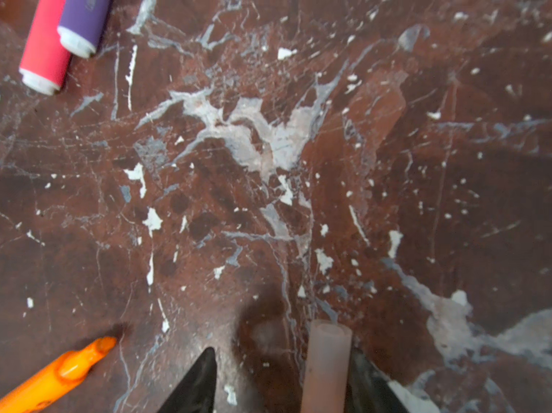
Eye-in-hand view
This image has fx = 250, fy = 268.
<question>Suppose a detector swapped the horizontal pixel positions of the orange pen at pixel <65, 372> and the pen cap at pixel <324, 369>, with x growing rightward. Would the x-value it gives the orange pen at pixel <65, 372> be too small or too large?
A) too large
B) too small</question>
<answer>A</answer>
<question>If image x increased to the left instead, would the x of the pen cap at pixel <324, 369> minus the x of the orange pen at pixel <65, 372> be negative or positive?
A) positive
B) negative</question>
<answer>B</answer>
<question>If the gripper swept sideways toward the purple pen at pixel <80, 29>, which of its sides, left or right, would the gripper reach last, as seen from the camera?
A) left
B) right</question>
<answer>A</answer>
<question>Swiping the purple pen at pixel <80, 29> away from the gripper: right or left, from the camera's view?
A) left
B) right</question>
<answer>A</answer>
